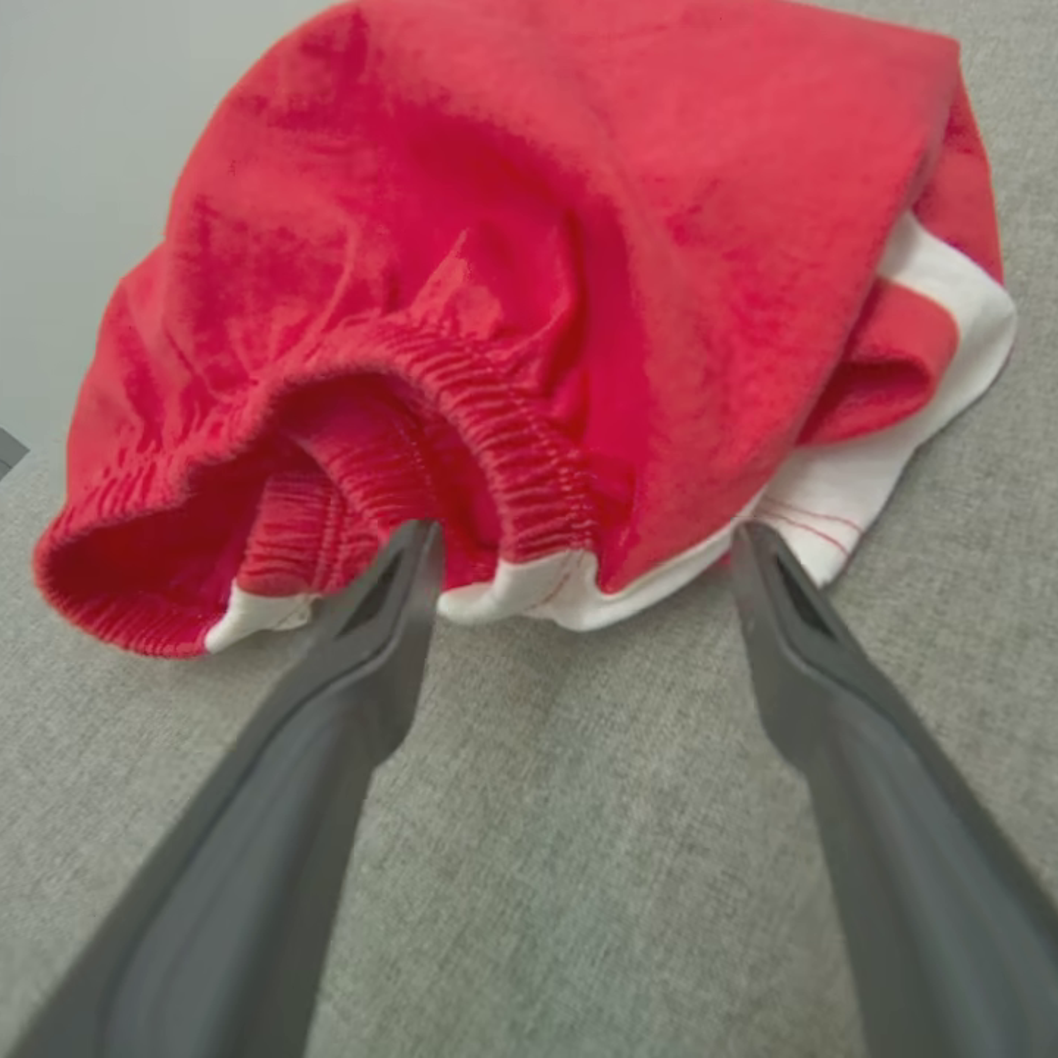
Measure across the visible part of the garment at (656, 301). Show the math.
Physical size ≈ 18.9 cm
Endpoints: (98, 339), (1000, 279)
Size in pixels = √((1000 − 98)² + (339 − 279)²) = 904 px
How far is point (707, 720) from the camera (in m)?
0.12
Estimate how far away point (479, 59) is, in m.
0.13
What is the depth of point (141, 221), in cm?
56.8
